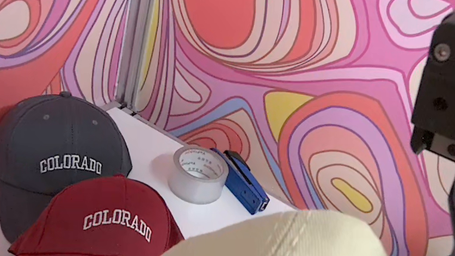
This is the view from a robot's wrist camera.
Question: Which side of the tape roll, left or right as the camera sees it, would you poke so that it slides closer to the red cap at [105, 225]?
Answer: Right

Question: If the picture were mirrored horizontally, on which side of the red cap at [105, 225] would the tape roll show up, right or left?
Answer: Left

